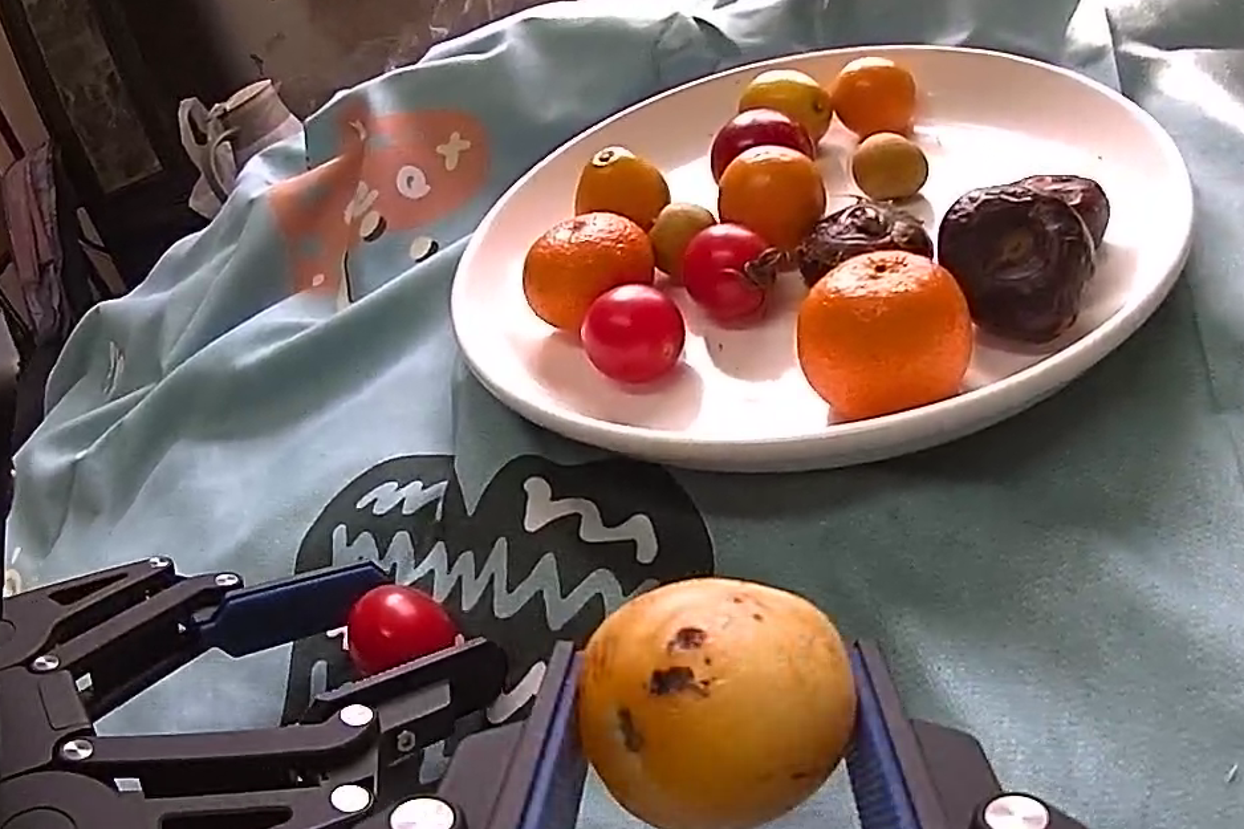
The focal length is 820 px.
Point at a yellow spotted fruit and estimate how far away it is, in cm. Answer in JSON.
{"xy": [718, 722], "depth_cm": 9.9}
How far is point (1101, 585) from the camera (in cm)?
16.4
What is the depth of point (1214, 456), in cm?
18.1
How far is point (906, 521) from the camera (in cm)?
19.1
